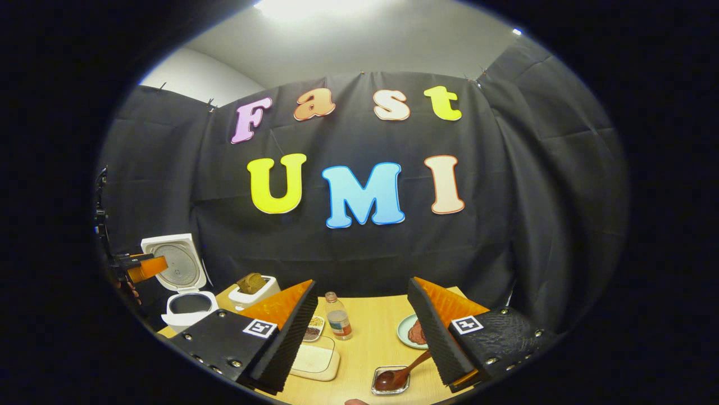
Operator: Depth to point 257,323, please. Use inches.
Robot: 2.4 inches.
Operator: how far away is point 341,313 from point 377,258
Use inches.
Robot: 15.6 inches.
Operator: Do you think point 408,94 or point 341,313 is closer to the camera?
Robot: Point 341,313.
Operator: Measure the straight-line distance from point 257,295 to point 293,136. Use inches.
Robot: 32.2 inches.
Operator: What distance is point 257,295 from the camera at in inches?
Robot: 17.9 inches.
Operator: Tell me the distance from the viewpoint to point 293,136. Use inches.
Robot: 32.1 inches.
